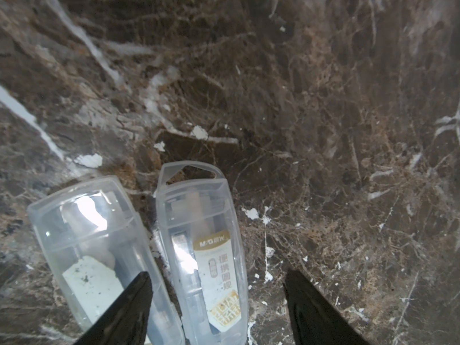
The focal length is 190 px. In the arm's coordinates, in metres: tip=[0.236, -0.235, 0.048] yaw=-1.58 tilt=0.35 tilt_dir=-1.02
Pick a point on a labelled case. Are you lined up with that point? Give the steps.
Labelled case: at (204, 251)
Where the gripper would land: (208, 256)
Error right in the image ≈ -0.002 m
Error up in the image ≈ 0.004 m
Image right, in the arm's axes = (cos(yaw), sin(yaw)) = (cos(-1.58), sin(-1.58)) = (-0.009, -1.000)
Image up, in the arm's axes = (-sin(yaw), cos(yaw)) = (1.000, -0.009)
Move = error right · image right + error up · image up = -0.002 · (-0.009, -1.000) + 0.004 · (1.000, -0.009) = (0.004, 0.002) m
Target = tip + move = (0.236, -0.235) + (0.004, 0.002) = (0.240, -0.233) m
Length of the move = √(0.004² + 0.002²) = 0.004 m
Lined up (within 0.02 m)? 0.004 < 0.02, so yes
